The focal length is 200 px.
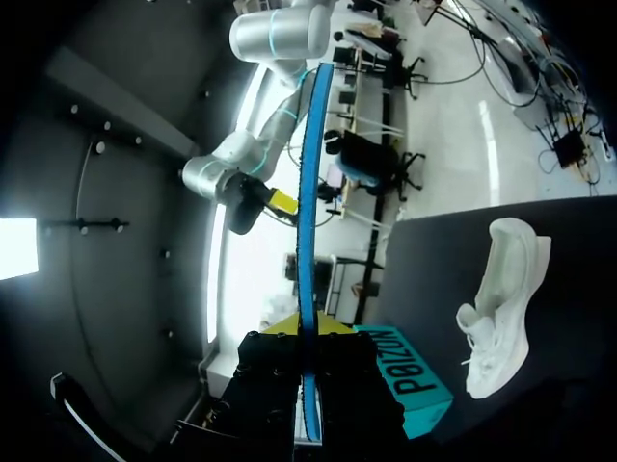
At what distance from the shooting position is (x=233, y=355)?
328.3 centimetres

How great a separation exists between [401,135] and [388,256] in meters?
2.40

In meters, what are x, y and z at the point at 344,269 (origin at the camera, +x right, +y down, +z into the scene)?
(0.557, 0.515, 3.133)

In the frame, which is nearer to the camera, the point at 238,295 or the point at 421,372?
the point at 421,372

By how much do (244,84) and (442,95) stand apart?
10.246ft

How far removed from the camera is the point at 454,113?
1227 millimetres

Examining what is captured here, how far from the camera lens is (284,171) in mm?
3080

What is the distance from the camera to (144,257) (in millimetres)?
2075

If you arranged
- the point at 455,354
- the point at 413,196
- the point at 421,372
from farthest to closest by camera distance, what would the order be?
1. the point at 413,196
2. the point at 421,372
3. the point at 455,354

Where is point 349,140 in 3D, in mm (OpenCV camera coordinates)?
(408, -974, 1868)

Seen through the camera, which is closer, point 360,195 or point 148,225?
point 148,225

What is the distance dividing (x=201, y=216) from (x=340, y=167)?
223.6 cm

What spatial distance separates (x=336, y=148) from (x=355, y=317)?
2.65 m

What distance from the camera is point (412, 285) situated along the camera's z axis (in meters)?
0.59

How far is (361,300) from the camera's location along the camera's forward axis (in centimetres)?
317.0

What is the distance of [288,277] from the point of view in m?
2.82

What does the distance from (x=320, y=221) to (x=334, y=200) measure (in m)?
0.39

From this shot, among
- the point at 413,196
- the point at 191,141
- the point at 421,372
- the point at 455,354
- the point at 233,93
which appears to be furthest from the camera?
the point at 233,93

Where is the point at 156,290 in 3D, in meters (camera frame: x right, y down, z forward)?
(-2.290, 0.812, 2.350)

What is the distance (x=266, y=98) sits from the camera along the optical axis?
3.02 meters

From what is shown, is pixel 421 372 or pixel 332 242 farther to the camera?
pixel 332 242

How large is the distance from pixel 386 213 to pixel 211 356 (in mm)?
4007

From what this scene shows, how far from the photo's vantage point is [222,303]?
3246 millimetres
